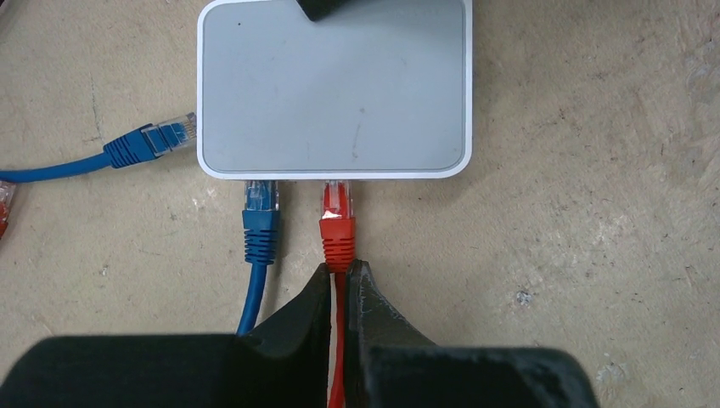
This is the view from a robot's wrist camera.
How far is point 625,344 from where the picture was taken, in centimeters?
14.4 cm
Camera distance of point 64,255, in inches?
6.8 in
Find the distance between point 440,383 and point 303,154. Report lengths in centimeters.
11.2 cm
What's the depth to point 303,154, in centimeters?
13.4 cm
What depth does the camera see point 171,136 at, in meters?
0.145 m
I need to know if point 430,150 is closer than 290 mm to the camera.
yes
